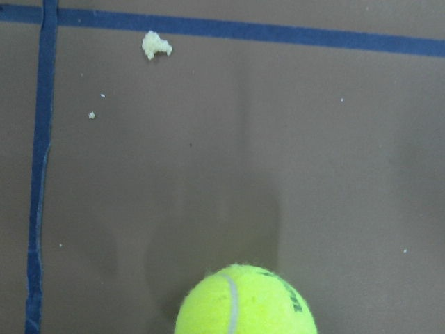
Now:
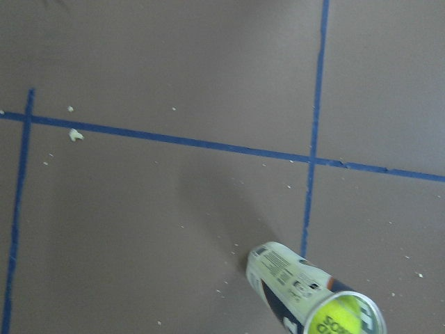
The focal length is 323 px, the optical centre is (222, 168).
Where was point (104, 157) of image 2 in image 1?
[219, 93]
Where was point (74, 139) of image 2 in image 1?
[151, 55]
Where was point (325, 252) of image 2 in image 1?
out of view
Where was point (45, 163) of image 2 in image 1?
[90, 113]
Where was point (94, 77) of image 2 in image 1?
out of view
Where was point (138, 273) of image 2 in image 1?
out of view
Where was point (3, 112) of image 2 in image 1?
out of view
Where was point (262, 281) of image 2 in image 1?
out of view
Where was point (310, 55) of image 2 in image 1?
out of view
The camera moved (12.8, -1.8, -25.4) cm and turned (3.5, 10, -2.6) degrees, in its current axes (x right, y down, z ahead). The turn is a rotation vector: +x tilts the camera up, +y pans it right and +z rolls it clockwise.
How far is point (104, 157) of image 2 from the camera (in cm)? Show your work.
In image 1: (219, 93)
Lens distortion: small
Corrected for the turn = (219, 93) rotated by (-3.5, -10, 2.6) degrees = (165, 111)
Disparity in x = 165 - 104 = 61 px
Pixels from centre = 165 - 222 = -57 px
Depth = (focal length * move right - pixels from centre * move ahead) / disparity = (323 * 12.8 - (-57) * (-25.4)) / 61 = (4134.4 - 1447.8) / 61 = 2686.6 / 61 = 44.0 cm
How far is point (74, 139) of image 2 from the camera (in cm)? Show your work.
In image 1: (151, 55)
Lens distortion: small
Corrected for the turn = (151, 55) rotated by (-3.5, -10, 2.6) degrees = (96, 67)
Disparity in y = 67 - 139 = -72 px
Pixels from centre = 67 - 168 = -101 px
Depth = (focal length * move down - pixels from centre * move ahead) / disparity = (323 * (-1.8) - (-101) * (-25.4)) / (-72) = (-581.4 - 2565.4) / (-72) = -3146.8 / (-72) = 43.7 cm
